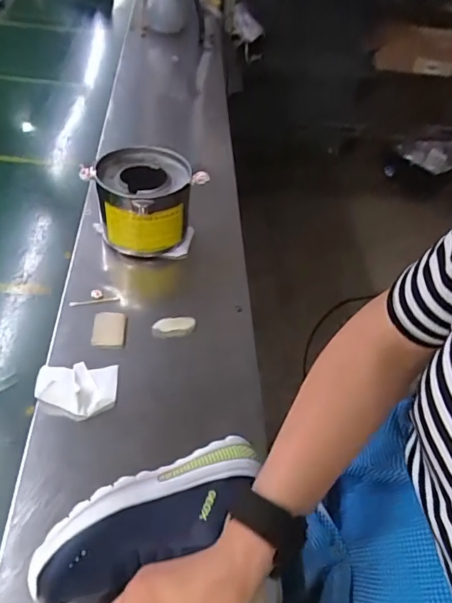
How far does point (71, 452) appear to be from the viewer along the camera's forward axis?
53.3 centimetres

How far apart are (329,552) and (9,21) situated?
148.5 cm

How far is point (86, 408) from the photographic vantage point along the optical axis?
557mm

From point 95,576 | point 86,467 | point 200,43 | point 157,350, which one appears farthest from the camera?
point 200,43

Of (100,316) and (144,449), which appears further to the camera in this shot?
(100,316)

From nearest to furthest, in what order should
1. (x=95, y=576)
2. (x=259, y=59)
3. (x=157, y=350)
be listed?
1. (x=95, y=576)
2. (x=157, y=350)
3. (x=259, y=59)

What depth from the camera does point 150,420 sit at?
1.918 feet

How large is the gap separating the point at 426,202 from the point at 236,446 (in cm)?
178.4

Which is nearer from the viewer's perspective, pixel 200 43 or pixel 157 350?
pixel 157 350

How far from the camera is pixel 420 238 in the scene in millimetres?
1969

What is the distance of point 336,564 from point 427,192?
1.836m

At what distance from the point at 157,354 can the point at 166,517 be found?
0.252 m

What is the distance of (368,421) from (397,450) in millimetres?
53

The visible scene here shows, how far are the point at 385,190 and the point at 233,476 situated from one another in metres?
1.727

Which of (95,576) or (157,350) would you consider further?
(157,350)

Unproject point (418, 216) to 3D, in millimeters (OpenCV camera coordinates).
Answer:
(781, -345, 1955)

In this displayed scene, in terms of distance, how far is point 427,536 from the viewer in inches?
13.69

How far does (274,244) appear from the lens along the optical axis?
1793 mm

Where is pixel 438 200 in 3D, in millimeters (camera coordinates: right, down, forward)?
(874, -414, 1982)

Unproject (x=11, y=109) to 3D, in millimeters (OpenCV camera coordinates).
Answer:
(-461, -412, 1034)

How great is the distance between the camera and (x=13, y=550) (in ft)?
1.488

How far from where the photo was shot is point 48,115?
43.87 inches

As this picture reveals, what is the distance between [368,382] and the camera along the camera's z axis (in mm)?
354
